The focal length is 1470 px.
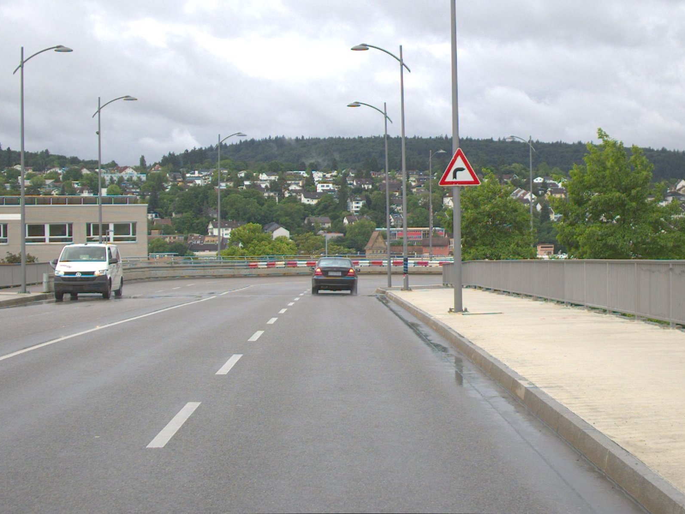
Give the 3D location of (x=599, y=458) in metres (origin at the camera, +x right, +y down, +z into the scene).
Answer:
(1.73, 1.35, 9.88)

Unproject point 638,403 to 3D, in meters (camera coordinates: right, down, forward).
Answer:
(2.42, 1.19, 11.95)

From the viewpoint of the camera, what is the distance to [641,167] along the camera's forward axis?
53.3 m

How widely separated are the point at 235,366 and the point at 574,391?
5.54m

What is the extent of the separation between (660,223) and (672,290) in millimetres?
31215

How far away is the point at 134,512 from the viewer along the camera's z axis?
26.3 feet

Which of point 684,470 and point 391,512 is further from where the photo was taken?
point 684,470

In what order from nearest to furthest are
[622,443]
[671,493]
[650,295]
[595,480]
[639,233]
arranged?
[671,493], [595,480], [622,443], [650,295], [639,233]

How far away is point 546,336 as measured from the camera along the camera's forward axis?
2021 cm

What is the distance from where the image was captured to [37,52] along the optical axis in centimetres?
5166

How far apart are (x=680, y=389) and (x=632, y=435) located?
2957 millimetres

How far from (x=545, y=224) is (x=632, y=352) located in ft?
155

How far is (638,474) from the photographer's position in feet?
28.4

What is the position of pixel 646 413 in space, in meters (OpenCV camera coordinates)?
(2.33, 1.20, 11.22)

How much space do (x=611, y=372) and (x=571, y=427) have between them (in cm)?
357

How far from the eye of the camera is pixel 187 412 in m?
12.7

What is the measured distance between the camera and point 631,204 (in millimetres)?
52716

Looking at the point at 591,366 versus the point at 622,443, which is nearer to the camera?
the point at 622,443

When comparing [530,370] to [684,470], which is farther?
[530,370]

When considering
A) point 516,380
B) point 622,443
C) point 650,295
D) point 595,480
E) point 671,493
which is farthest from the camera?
point 650,295

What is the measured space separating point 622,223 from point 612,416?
140 ft

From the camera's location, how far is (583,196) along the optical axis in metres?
54.4

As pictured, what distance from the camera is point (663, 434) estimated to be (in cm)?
1006
